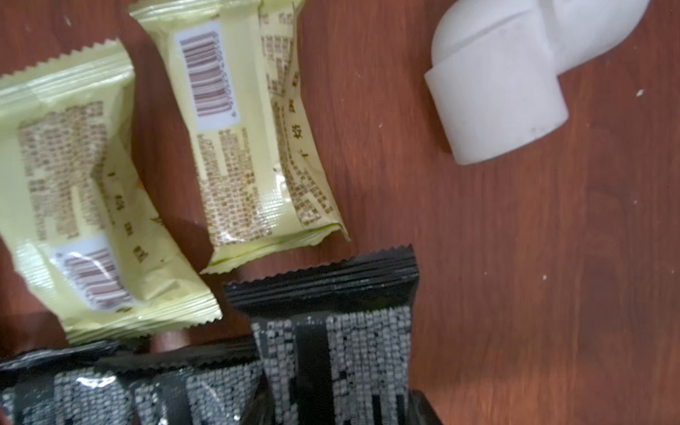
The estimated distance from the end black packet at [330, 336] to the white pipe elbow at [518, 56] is 3 inches.
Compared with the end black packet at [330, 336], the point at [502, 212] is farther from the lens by 2 inches.
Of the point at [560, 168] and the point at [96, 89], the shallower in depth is the point at [96, 89].
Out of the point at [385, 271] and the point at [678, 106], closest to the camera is the point at [385, 271].
